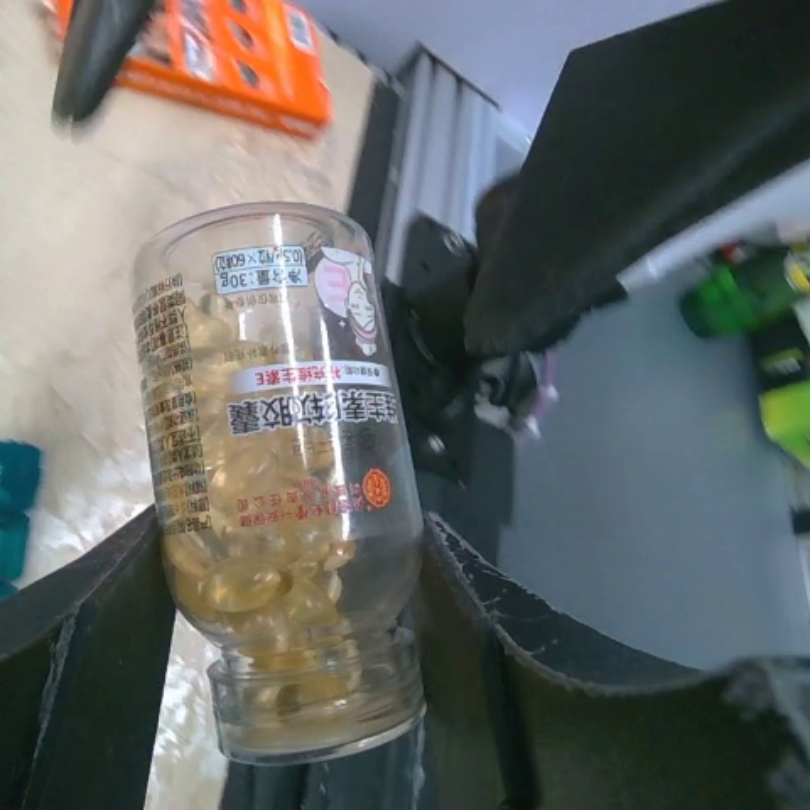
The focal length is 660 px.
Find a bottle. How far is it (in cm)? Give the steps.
Position in the image: (743, 296)
Edge pixels: (765, 248), (779, 314)
Span in the image = √((779 − 765)² + (314 − 248)²) = 67 px
Real span ≈ 6.4 cm
Distance from the camera = focal length × real span / span in the image = 660 × 6.4 / 67 = 63.0 cm
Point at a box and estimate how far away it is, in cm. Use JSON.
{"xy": [232, 58], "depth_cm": 41.9}
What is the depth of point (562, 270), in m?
0.130
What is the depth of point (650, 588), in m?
0.495
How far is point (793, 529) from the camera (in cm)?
65.4
